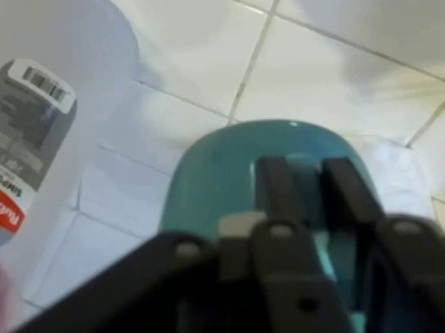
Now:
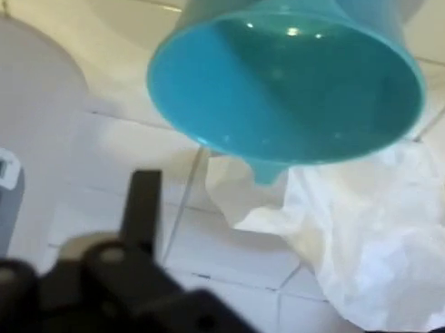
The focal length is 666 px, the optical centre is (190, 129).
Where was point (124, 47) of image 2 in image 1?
[176, 25]
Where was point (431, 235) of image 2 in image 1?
hidden
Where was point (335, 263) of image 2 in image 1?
hidden
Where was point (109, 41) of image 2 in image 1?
[163, 17]
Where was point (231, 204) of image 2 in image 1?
hidden
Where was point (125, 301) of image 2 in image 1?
on the gripper
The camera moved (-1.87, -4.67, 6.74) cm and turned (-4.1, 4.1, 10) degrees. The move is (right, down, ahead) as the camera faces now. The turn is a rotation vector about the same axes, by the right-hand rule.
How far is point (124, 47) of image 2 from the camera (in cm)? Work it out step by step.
In image 1: (176, 25)
Lens distortion: small
With the camera's turn undone = (176, 25) rotated by (4.1, -4.1, -10) degrees = (105, -17)
Parallax in y = -17 − 47 = -64 px
Pixels from centre = -17 − 129 = -146 px
Depth = (focal length × move down − pixels from centre × move ahead) / parallax = (666 × (-4.67) − (-146) × 6.74) / (-64) = (-3110.22 − (-984.04)) / (-64) = -2126.18 / (-64) = 33.2 cm
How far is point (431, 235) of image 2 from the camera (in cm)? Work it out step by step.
In image 1: hidden, so can't triangulate
Depth ≈ 37.5 cm
